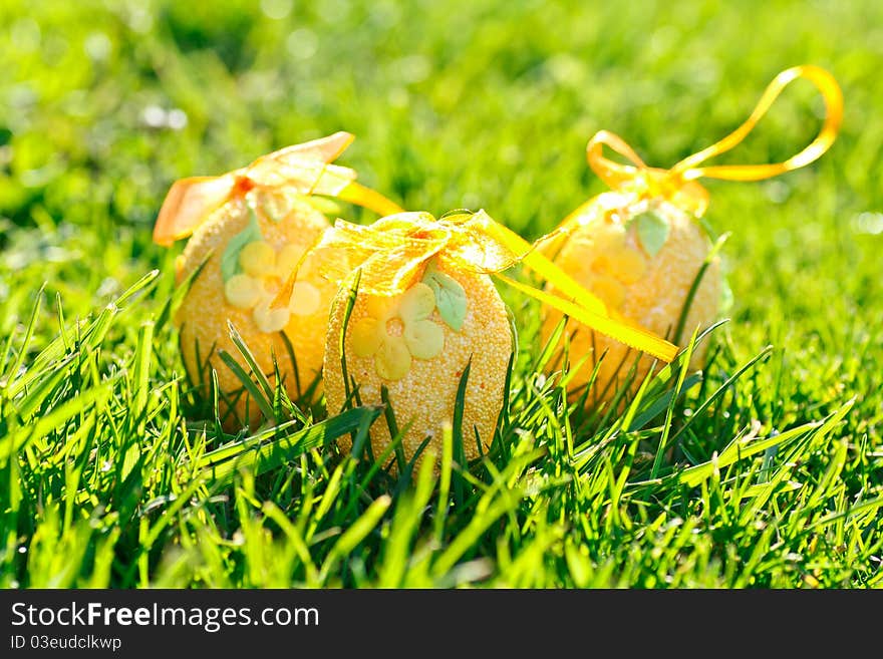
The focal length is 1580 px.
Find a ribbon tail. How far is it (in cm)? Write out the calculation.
Pixel: (575, 293)
Edge pixels: (481, 219), (669, 361)
Span in the image = sqrt((669 - 481)^2 + (361 - 219)^2) = 236 px
Physical span: about 5.5 cm
Distance from the camera = focal length * physical span / span in the image = 1580 * 5.5 / 236 = 36.8 cm
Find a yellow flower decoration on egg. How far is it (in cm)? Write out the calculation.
Pixel: (265, 279)
Edge pixels: (234, 237), (291, 315)
Span in the image = sqrt((291 - 234)^2 + (315 - 237)^2) = 97 px
Physical span: about 2.3 cm
Distance from the camera = focal length * physical span / span in the image = 1580 * 2.3 / 97 = 37.5 cm
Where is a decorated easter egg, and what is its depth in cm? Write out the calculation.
Pixel: (258, 271)
Edge pixels: (228, 427), (282, 148)
Span in the image = sqrt((282 - 228)^2 + (427 - 148)^2) = 284 px
Physical span: about 6.9 cm
Distance from the camera = focal length * physical span / span in the image = 1580 * 6.9 / 284 = 38.4 cm
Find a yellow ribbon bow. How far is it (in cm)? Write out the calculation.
Pixel: (469, 253)
Edge pixels: (330, 229), (676, 349)
Span in the image = sqrt((676 - 330)^2 + (349 - 229)^2) = 366 px
Physical span: about 8.4 cm
Distance from the camera = focal length * physical span / span in the image = 1580 * 8.4 / 366 = 36.3 cm
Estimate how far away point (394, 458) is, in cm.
35.8
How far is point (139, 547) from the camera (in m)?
0.339
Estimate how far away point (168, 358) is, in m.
0.418
